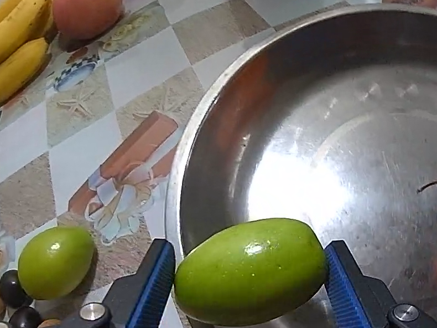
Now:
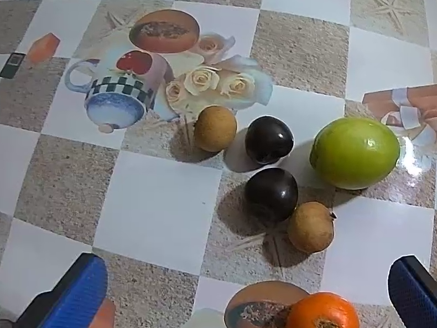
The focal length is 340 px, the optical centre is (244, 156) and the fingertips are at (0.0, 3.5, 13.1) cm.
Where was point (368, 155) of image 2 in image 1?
[54, 258]
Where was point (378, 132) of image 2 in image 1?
[60, 233]
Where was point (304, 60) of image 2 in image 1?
[27, 205]
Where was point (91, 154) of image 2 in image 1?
out of view
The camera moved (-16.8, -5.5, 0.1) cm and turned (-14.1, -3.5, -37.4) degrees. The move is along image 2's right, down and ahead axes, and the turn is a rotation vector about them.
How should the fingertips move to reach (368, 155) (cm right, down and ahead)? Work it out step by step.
Match in image 1: (54, 258)
Lens distortion: too large to triangulate
Depth ≈ 16.5 cm
Right of the camera ≈ 6.3 cm
Down from the camera ≈ -0.1 cm
From the fingertips = (right, down, depth) - fingertips = (6.3, -0.1, 16.5) - (0.0, 3.5, 13.1) = (6.3, -3.6, 3.4) cm
Would closing now pinch that exact spot? no
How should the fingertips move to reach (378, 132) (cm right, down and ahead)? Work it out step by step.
Match in image 1: (60, 233)
Lens distortion: too large to triangulate
Depth ≈ 16.9 cm
Right of the camera ≈ 7.0 cm
Down from the camera ≈ -1.3 cm
From the fingertips = (right, down, depth) - fingertips = (7.0, -1.3, 16.9) - (0.0, 3.5, 13.1) = (7.0, -4.8, 3.8) cm
Would closing now pinch that exact spot? no
